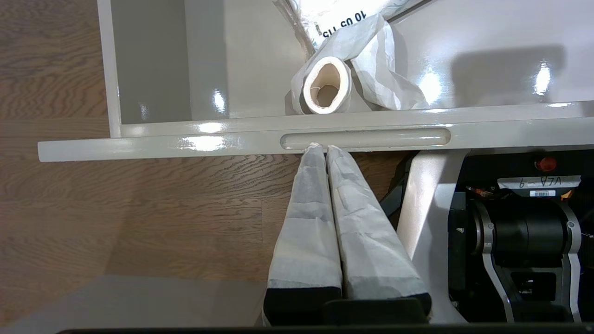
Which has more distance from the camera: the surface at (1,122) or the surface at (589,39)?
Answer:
surface at (1,122)
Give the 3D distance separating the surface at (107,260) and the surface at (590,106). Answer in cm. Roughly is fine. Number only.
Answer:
119
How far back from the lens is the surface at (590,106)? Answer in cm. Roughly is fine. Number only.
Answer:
24
